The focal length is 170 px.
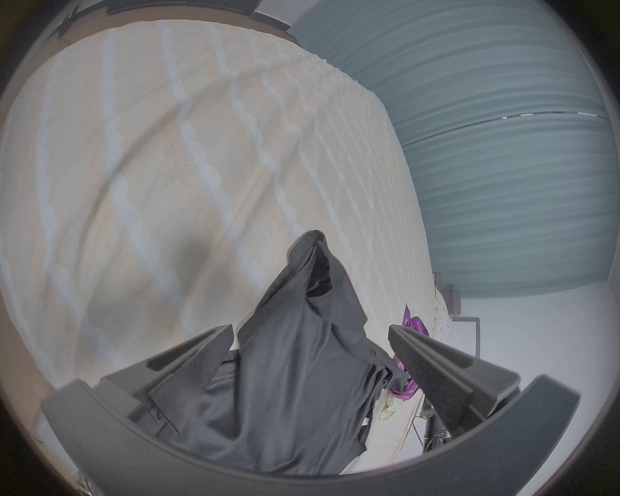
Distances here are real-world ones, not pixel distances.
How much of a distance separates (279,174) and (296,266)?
0.112m

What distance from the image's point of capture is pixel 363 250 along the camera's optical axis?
0.322 metres

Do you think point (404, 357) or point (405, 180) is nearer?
point (404, 357)

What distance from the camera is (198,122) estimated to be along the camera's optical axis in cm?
12.4

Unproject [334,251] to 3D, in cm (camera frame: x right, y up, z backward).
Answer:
(3.8, -0.6, -25.4)

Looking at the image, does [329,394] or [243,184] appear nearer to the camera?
[243,184]

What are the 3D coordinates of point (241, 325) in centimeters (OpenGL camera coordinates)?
(-6.5, -7.4, -14.5)

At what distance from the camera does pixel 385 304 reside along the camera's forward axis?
387 millimetres

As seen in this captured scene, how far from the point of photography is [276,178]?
189 mm

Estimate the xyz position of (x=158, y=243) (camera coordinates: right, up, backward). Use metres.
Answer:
(-0.116, 0.003, -0.103)

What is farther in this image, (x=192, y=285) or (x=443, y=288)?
(x=443, y=288)

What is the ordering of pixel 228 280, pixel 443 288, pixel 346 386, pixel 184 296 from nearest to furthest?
pixel 184 296 < pixel 228 280 < pixel 346 386 < pixel 443 288

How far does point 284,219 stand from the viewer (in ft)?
0.637

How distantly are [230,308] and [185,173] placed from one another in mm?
127

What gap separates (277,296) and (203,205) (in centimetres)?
11.1

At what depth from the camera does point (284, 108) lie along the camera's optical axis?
0.208m

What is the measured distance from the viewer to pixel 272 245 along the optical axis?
7.04 inches

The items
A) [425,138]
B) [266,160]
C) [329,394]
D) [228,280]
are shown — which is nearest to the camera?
[228,280]

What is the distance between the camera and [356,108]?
433 millimetres

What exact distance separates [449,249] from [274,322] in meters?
1.795

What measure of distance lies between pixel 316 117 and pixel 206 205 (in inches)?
10.37

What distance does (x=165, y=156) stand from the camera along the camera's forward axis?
0.105 metres

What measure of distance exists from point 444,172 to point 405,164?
53.3cm
